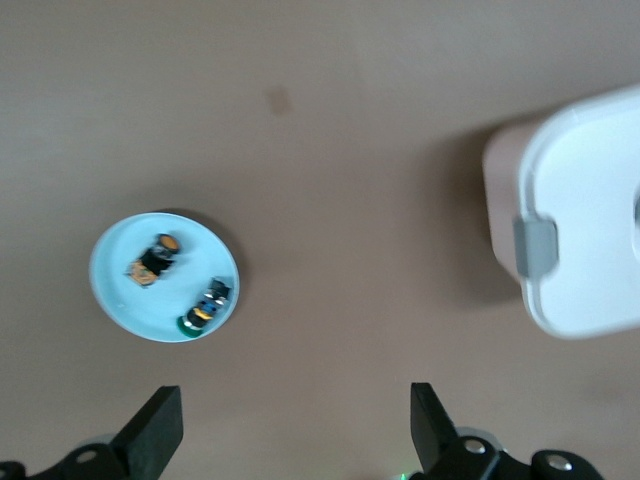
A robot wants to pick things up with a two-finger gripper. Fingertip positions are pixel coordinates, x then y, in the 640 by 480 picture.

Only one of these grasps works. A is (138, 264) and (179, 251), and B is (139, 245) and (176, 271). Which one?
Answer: B

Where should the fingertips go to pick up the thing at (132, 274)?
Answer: [[140, 243], [177, 271]]

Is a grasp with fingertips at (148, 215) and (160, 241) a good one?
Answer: No

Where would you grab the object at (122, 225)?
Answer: [[190, 294], [231, 321]]

